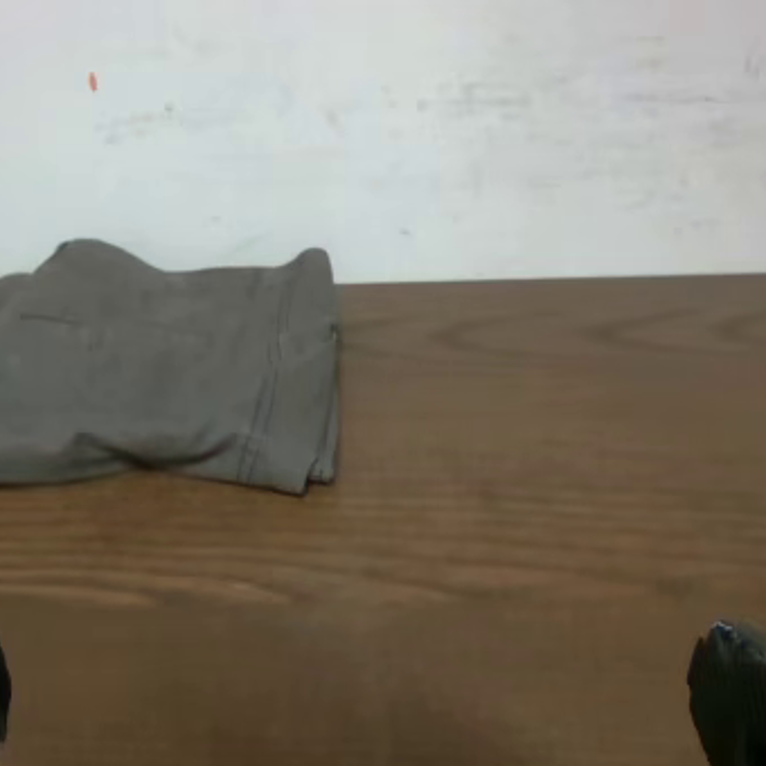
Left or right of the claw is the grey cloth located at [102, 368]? Left, I think.
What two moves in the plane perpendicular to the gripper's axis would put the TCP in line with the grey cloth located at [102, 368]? Shift 14.9 cm to the left and 10.0 cm down.
